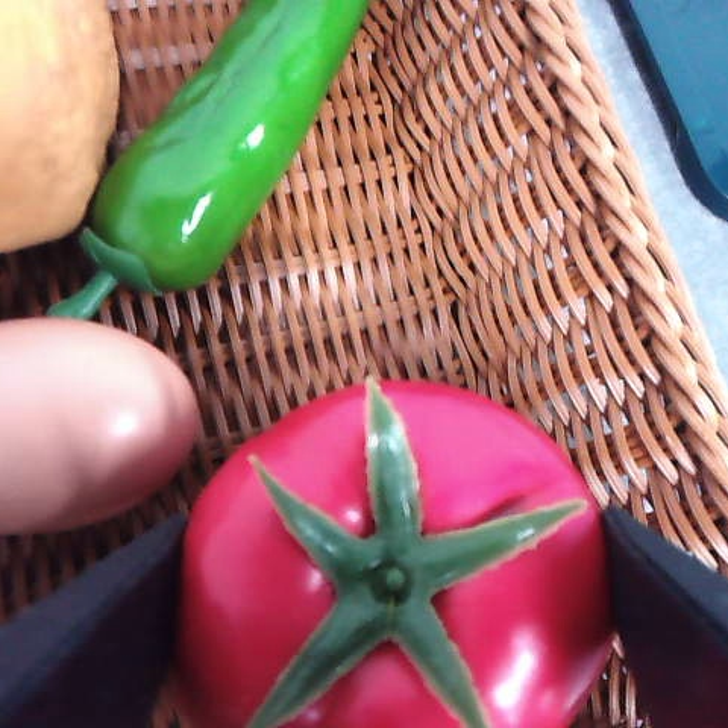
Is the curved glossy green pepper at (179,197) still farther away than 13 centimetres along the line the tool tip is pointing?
no
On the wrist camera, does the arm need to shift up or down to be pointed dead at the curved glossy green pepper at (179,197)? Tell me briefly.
Up, toward the curved glossy green pepper at (179,197).
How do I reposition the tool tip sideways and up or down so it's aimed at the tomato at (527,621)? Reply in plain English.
1.8 centimetres to the right and 0.0 centimetres down, then it's aligned.
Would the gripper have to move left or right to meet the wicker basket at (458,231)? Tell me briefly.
From what I can see, right.
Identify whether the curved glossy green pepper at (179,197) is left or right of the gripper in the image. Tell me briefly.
The curved glossy green pepper at (179,197)? left.
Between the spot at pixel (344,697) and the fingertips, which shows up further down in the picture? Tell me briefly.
The spot at pixel (344,697) is further down in the picture.
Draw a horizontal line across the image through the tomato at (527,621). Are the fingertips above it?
Yes.
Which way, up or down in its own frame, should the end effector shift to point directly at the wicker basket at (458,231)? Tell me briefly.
Move the gripper up.
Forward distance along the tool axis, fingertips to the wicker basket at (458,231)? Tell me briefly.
It's 9.1 centimetres.
